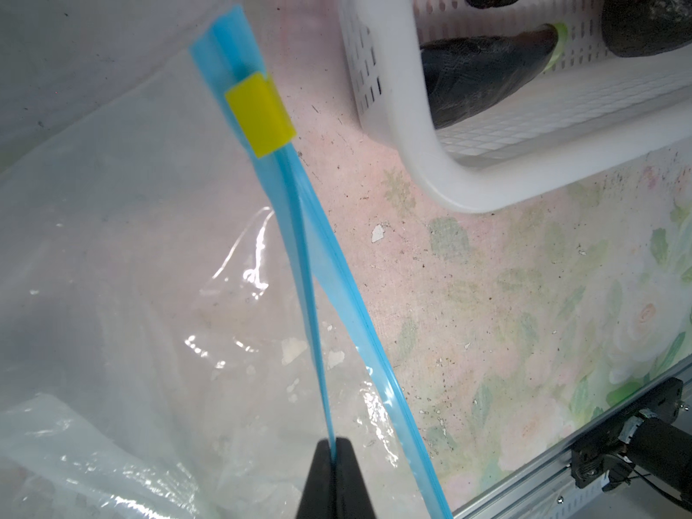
Quick one: depth of point (143, 501)? A rough figure will do.
7 inches or so.
So how far away from us is point (631, 64) in this picture? A rough figure will do.
It's 11 inches away.
Check whether point (360, 172) lies at a greater depth than point (543, 406).
No
How far is point (103, 212) located from point (543, 406)? A rough figure will do.
roughly 17 inches
At what distance from the camera does point (103, 212) appear? A rough figure will do.
Roughly 6 inches from the viewpoint.
How far back from the lens is point (170, 22)? A rough figure will do.
It's roughly 6 inches from the lens.
Determine the distance from point (360, 172) to point (170, 22). A rough figure will do.
approx 5 inches
Let me check the distance from point (200, 502) to point (631, 64). A rough figure will do.
Around 19 inches.
